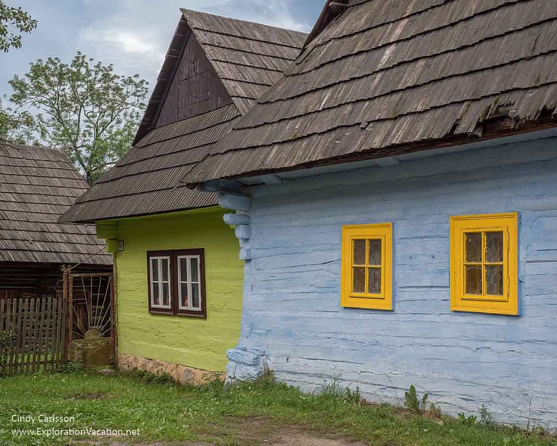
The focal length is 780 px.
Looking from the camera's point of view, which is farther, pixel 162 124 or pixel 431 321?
pixel 162 124

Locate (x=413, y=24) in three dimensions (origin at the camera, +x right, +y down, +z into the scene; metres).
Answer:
(1.41, -2.08, 8.18)

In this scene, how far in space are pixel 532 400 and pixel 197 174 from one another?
437cm

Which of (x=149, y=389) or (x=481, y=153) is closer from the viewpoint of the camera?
(x=481, y=153)

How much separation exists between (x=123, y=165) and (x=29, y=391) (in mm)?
4118

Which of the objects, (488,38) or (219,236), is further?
(219,236)

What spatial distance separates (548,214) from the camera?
6242 mm

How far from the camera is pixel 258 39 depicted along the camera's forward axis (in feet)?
40.4

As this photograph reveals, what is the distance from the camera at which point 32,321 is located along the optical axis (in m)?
12.8

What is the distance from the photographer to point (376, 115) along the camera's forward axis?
7.30m

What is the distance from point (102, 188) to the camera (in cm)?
1282

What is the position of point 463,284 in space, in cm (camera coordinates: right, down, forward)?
(163, 54, 687)

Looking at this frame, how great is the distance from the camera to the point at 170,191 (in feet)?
35.2

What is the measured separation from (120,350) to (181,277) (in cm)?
232

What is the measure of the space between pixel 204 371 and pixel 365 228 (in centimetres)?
396

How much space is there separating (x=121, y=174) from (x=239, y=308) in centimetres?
364

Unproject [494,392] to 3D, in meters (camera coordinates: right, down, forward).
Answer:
(1.81, 1.42, 6.55)

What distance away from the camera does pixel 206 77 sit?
1169 cm

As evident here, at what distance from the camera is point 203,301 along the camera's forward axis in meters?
10.8

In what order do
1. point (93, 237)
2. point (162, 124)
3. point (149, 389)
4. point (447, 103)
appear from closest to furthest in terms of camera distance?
1. point (447, 103)
2. point (149, 389)
3. point (162, 124)
4. point (93, 237)

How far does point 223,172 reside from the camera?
852 centimetres

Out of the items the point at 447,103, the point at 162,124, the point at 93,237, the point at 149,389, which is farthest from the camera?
the point at 93,237

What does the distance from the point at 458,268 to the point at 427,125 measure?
4.31 ft
